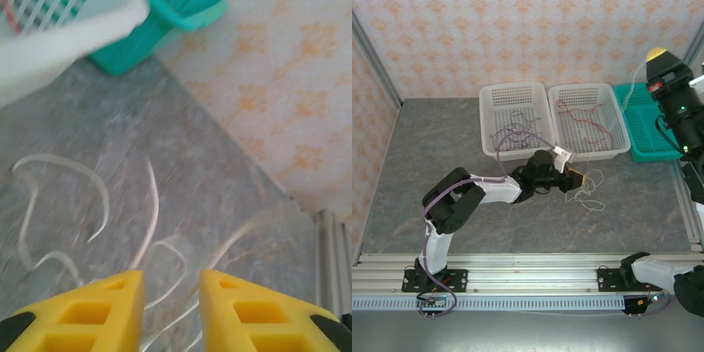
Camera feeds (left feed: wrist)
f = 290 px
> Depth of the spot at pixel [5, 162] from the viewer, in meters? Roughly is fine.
0.19 meters
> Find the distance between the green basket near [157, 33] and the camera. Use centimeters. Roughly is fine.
27 centimeters
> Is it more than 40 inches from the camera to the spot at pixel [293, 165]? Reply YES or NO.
NO
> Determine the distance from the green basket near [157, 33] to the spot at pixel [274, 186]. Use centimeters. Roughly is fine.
29 centimeters
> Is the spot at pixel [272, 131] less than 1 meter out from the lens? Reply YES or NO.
YES
